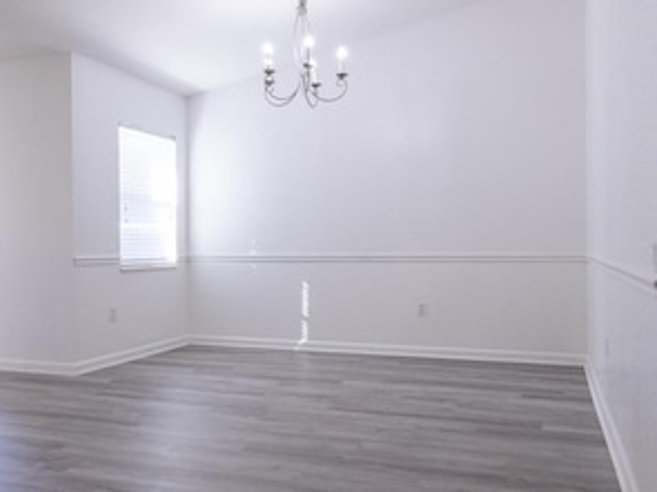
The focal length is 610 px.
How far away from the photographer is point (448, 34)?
5264 millimetres

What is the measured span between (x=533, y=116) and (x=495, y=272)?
51.3 inches

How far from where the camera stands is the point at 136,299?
5389 millimetres

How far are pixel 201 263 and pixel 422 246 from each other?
225cm

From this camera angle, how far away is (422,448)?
2.93 metres

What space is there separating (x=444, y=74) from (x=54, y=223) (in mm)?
3431

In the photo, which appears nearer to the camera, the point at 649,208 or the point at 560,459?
the point at 649,208

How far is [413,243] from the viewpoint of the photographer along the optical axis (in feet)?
17.7

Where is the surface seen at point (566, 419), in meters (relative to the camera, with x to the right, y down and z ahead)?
(1.30, 0.96, 3.42)

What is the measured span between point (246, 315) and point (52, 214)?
6.87 feet

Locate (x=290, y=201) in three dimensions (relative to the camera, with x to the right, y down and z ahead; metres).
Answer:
(-0.37, -0.42, 5.80)

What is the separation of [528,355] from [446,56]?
2597 millimetres

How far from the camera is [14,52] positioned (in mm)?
4589

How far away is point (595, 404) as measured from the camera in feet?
12.1

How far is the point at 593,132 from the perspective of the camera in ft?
13.6

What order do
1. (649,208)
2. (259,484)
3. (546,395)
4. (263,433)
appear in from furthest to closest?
(546,395) → (263,433) → (259,484) → (649,208)

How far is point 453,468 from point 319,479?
590mm

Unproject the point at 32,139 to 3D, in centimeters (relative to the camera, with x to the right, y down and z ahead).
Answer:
(-234, -84, 471)

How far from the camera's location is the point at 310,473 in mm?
2589

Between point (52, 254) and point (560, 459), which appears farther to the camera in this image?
point (52, 254)

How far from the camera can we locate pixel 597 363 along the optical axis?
3.85 m

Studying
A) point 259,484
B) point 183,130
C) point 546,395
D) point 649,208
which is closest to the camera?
point 649,208

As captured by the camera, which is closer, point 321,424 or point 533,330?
point 321,424
